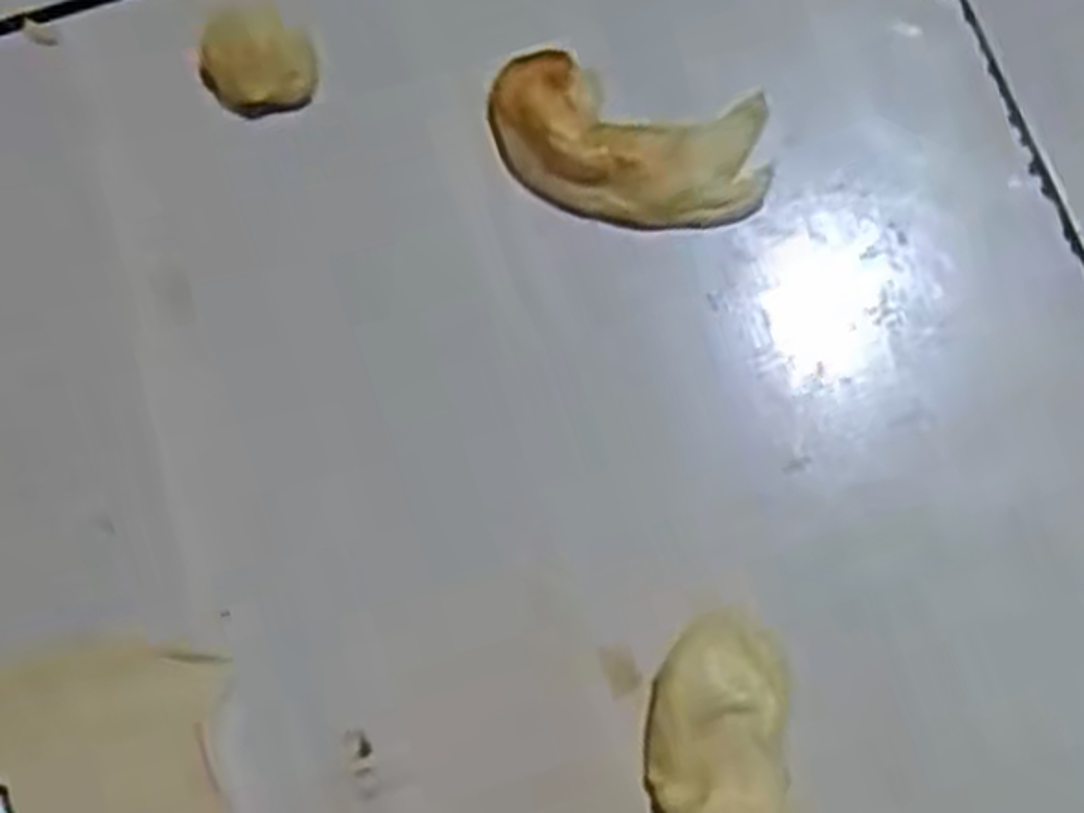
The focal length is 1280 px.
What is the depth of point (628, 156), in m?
0.40
